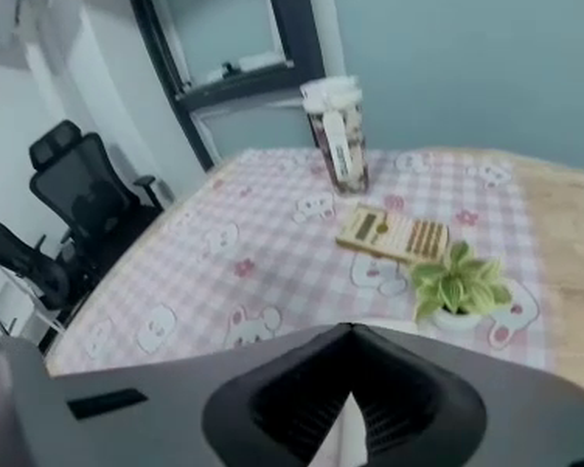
- When you look at this picture and think about how far things are from the camera, which would you say is nearer, the spot at (547,51) or the small potted green plant seen at (457,283)?
- The small potted green plant seen at (457,283)
- How far does the camera sit from the white cup seen at (337,134) in inches?
- 12.4 in
- At what distance from the camera does the wooden calculator-like block seen at (392,235) appear in inches?
- 12.0 in
- Note to self: check how much farther the spot at (361,86) is from the camera than the spot at (477,89). (in inches)
- 9.2 in
